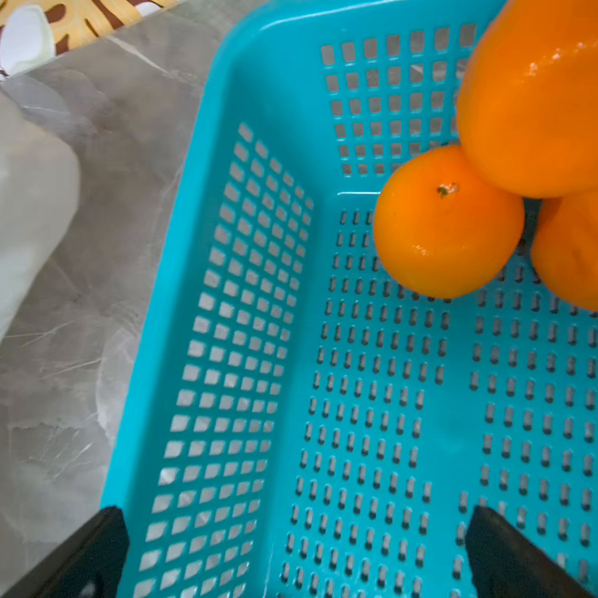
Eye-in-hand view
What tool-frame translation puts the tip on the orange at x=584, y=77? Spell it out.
Right: nine centimetres, up: ten centimetres, forward: seven centimetres.
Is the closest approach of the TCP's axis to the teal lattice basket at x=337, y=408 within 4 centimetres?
No.
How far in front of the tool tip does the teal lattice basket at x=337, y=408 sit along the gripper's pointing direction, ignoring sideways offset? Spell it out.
Twelve centimetres.
